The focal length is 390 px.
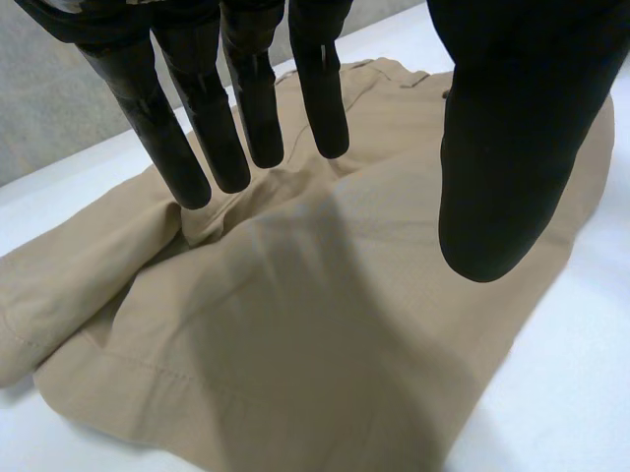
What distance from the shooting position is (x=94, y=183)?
0.58 metres

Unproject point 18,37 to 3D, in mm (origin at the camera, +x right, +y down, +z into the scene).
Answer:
(-475, -322, 612)

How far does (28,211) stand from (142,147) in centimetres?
19.4

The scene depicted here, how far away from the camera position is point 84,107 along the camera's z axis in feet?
2.26

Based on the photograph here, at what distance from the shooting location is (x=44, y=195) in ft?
1.98

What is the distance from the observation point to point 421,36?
0.68 m

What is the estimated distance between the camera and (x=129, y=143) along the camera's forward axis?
676 mm

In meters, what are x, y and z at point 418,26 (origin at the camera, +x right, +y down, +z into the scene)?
(0.195, -0.405, 0.726)

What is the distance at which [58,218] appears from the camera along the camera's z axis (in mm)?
527

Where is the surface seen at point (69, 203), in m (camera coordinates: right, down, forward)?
(-0.358, -0.053, 0.557)

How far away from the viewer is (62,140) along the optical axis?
27.53 inches

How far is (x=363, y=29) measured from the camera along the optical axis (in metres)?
0.80

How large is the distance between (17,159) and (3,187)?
0.181 feet

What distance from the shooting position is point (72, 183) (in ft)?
2.00
